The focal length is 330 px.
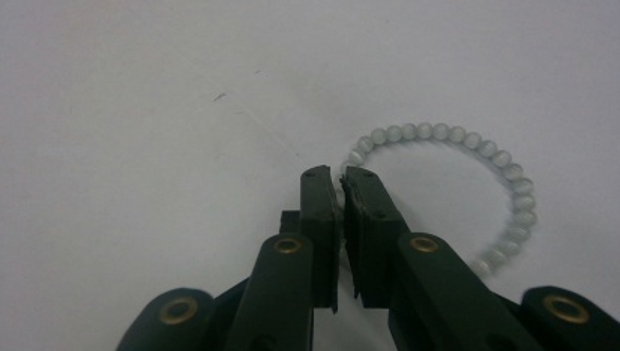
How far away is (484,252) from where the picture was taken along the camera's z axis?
86 millimetres

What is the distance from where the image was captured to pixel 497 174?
0.116 m

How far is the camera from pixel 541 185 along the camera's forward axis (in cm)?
11.3

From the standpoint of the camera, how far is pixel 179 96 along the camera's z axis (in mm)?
136

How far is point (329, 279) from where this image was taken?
8.1 cm

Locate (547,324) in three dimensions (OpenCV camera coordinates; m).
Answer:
(0.039, 0.025, 0.054)

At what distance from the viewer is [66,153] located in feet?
0.421

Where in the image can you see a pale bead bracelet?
(472, 146)

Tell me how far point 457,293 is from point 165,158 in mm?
109

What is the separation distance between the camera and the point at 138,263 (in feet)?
0.363

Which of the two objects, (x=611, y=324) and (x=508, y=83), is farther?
(x=508, y=83)

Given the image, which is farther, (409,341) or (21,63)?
(21,63)

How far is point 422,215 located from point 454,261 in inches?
1.86

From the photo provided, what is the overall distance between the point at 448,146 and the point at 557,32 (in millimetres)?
76

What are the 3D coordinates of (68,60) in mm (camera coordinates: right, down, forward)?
(-110, -52, 147)

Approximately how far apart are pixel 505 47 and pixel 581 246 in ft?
0.273

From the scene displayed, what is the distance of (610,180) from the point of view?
0.113 m

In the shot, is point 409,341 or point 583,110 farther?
point 583,110
